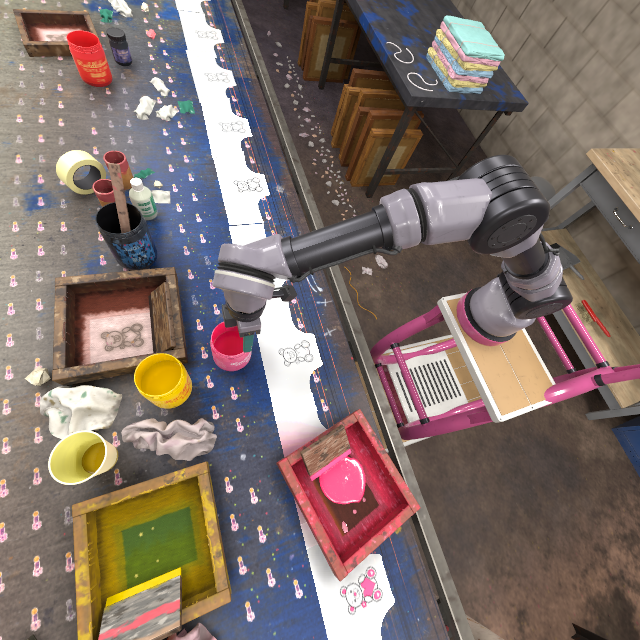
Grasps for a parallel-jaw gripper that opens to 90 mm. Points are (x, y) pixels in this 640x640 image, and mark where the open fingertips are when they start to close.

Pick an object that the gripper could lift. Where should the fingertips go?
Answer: [[97, 431], [100, 472]]

